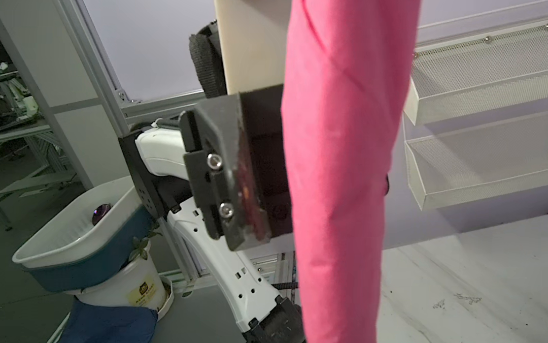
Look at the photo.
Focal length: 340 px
Prompt: what is distance of pixel (x=504, y=32) to the camera
(A) 26 cm
(B) 57 cm
Response: B

Prompt: What depth does the camera see pixel (x=491, y=302) at?
(A) 55 cm
(B) 24 cm
(C) 37 cm
Response: A

Prompt: How far are pixel (x=491, y=302) and pixel (x=504, y=32) from each other?
(A) 47 cm
(B) 25 cm
Response: A

Prompt: From where this photo was taken, how far away is pixel (x=505, y=307)?
(A) 113 cm
(B) 53 cm
Response: B

Prompt: Which of these is closer to the viewer: pixel (x=194, y=113) or pixel (x=397, y=341)?
(A) pixel (x=194, y=113)
(B) pixel (x=397, y=341)
Response: A

